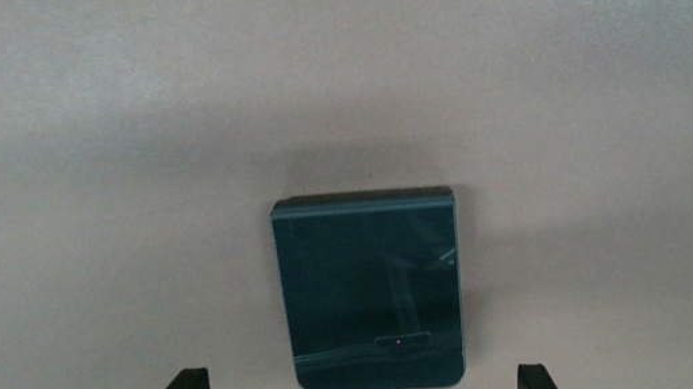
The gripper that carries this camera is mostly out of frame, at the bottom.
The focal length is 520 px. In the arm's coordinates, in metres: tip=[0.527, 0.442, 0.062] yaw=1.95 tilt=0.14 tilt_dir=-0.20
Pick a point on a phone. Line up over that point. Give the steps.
Phone: at (369, 292)
Going straight down, the gripper lands at: (379, 310)
Gap right in the picture ~ -0.004 m
Gap up in the picture ~ 0.008 m
Picture right, in the arm's axes = (cos(yaw), sin(yaw)) = (cos(1.95), sin(1.95)) = (-0.370, 0.929)
Picture up, in the arm's axes = (-sin(yaw), cos(yaw)) = (-0.929, -0.370)
Move = gap right * picture right + gap up * picture up = -0.004 * (-0.370, 0.929) + 0.008 * (-0.929, -0.370) = (-0.006, -0.007) m
New position = tip + move = (0.527, 0.442) + (-0.006, -0.007) = (0.521, 0.435) m
Distance to move = sqrt((-0.006)**2 + (-0.007)**2) = 0.009 m
Lined up to begin with (within 0.02 m)? 0.009 < 0.02, so yes
